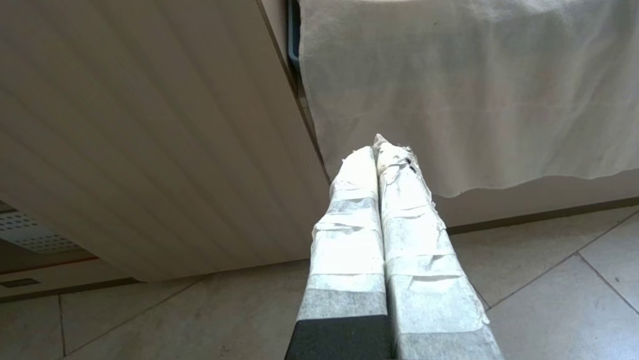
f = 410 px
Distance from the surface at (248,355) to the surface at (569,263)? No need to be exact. 565 mm
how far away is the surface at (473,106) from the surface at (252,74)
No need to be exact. 233 mm
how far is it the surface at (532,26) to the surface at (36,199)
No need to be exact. 609 mm
